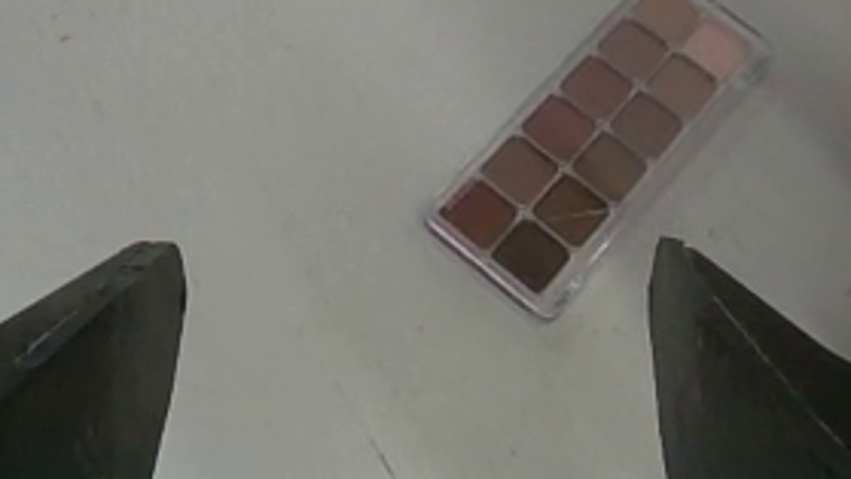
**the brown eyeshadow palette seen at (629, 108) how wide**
roughly 5.0 cm

